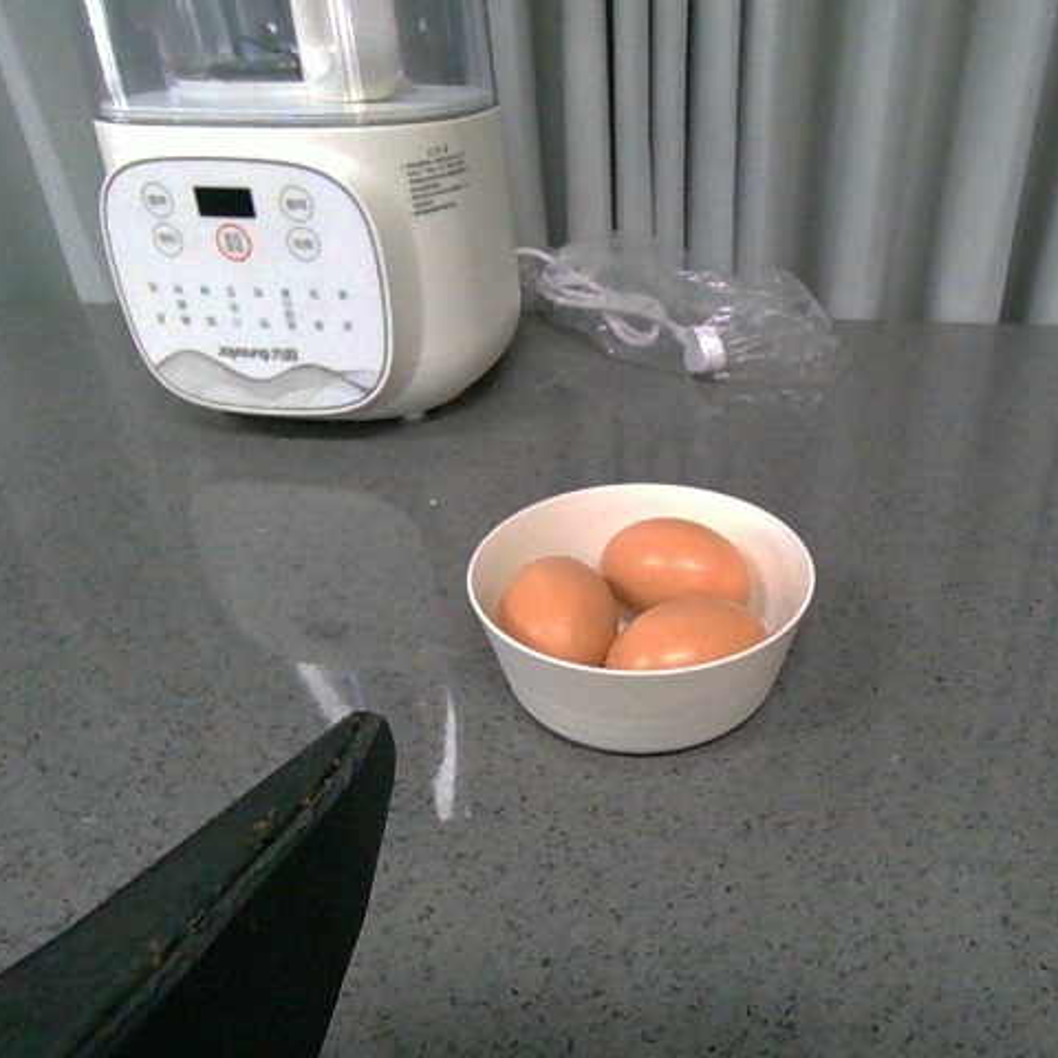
the white bowl physical width - 10.7 cm.
viewer distance to the white kitchen appliance - 42.3 cm.
